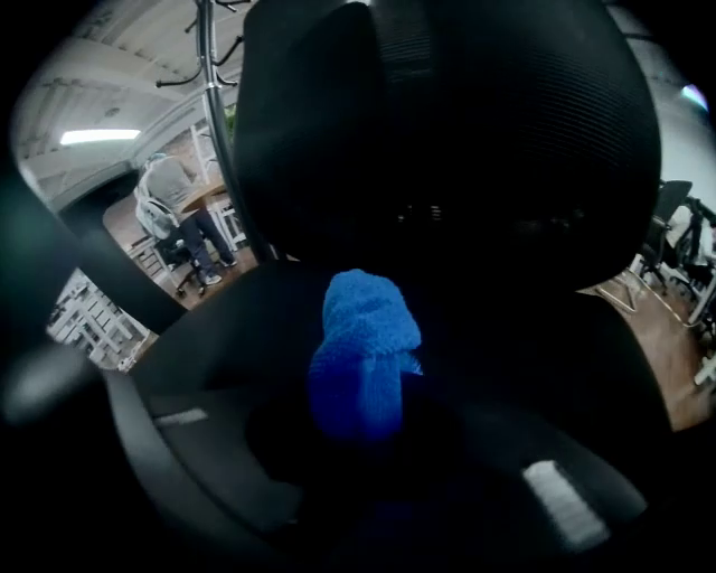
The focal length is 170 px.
- What is the distance between the camera and the bunched blue cloth near [364, 347]?
- 6.8 cm
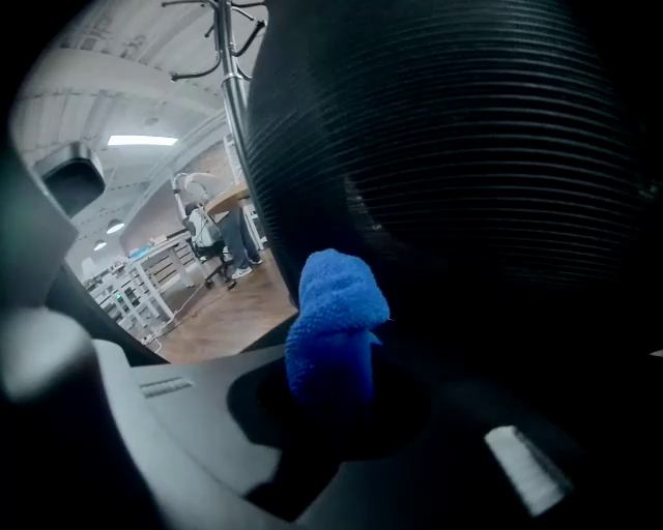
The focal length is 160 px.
- What is the distance between the camera and point [230, 274]?
- 172.8 cm
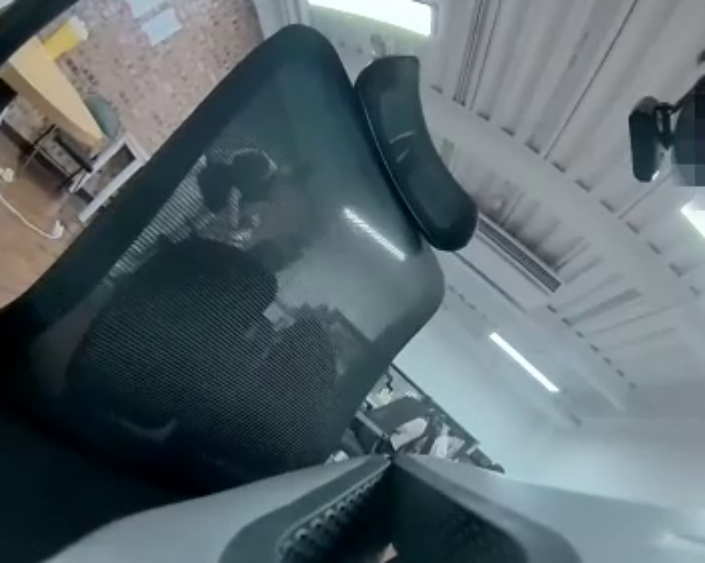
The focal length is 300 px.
- What is the distance between the camera and the backrest near [211, 305]?
- 28.5 cm
